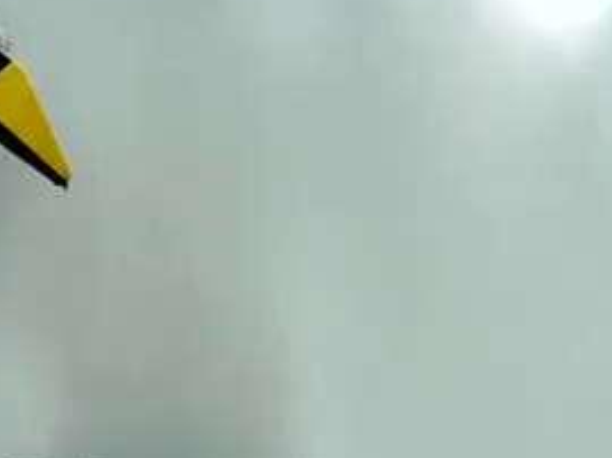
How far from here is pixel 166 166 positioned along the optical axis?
24.0 cm

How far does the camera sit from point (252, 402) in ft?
0.603

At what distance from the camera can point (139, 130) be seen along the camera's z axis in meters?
0.252

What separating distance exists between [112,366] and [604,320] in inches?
10.01

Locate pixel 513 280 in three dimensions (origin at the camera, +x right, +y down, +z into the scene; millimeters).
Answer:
(107, 20, 232)

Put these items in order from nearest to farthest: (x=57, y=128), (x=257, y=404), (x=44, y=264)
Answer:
(x=257, y=404) < (x=44, y=264) < (x=57, y=128)

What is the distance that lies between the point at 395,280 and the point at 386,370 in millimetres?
44

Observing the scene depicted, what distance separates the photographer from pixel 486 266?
23.3 centimetres

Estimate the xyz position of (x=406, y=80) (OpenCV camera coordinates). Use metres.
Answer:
(0.066, -0.098, 0.298)

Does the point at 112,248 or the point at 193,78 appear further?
the point at 193,78

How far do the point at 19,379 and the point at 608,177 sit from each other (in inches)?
14.58

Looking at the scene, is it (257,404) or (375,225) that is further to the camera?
(375,225)

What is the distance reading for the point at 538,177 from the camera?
273 mm

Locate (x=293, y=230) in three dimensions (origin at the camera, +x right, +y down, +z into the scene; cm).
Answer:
(-0.6, 0.1, 22.8)

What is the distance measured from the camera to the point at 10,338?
18.4cm

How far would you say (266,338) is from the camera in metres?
0.199

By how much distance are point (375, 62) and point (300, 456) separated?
24.3 centimetres

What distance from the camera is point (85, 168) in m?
0.236

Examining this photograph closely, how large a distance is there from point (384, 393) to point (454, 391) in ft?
0.110

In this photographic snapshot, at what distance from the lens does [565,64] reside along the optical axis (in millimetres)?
352

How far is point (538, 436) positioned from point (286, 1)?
0.319 m

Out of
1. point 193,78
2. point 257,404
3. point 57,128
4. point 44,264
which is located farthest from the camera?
point 193,78

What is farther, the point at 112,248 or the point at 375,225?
the point at 375,225
